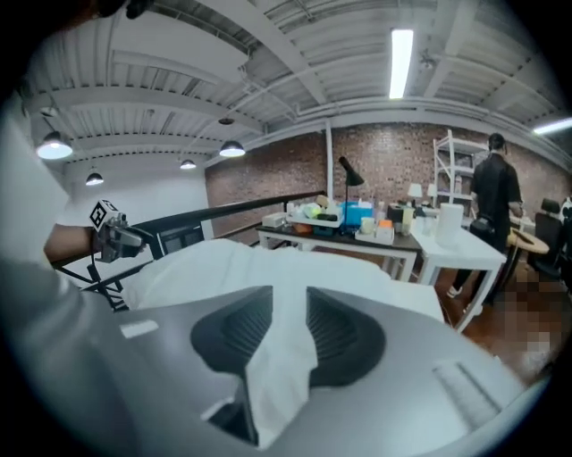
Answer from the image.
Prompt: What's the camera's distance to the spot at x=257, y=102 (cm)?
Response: 224.4 cm.

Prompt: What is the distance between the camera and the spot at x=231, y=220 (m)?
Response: 5.186 m.

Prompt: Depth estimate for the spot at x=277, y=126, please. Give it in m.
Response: 3.230 m.

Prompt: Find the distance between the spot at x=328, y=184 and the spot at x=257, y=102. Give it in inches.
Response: 92.5 in.

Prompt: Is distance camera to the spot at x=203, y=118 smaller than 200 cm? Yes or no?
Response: No.

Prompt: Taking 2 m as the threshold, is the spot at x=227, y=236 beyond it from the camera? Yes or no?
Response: No.

